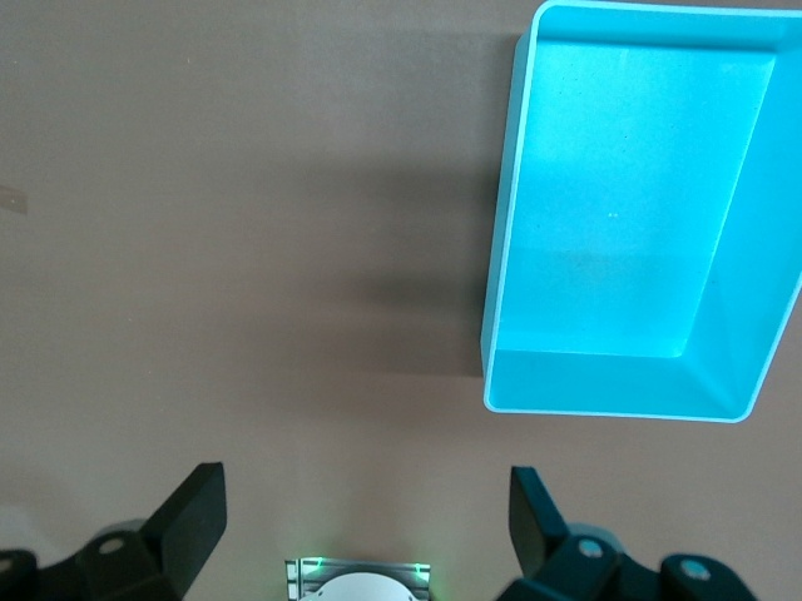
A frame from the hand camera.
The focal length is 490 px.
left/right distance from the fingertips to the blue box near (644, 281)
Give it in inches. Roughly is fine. right: 10 inches
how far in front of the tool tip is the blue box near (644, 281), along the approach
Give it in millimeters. 330 millimeters
